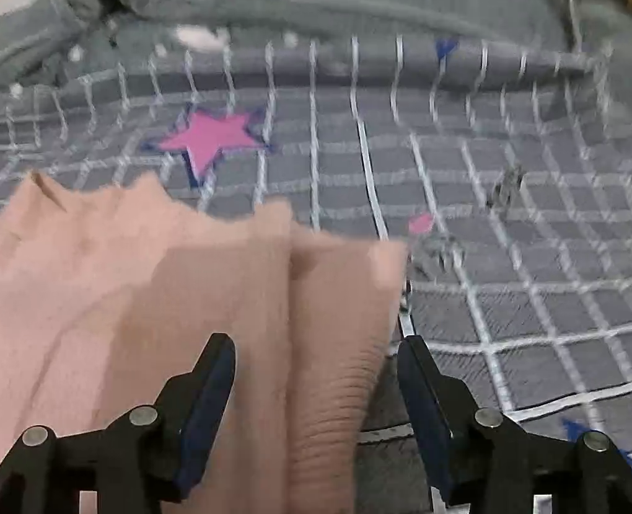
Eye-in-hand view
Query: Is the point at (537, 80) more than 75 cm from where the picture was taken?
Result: no
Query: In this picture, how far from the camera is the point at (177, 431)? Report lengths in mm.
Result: 72 mm
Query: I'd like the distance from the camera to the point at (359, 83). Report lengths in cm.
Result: 35.8 cm
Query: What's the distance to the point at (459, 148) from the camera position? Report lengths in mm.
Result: 303 mm
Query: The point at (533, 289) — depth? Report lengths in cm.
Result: 20.1 cm
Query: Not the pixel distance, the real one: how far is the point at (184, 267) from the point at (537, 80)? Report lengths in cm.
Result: 39.4 cm
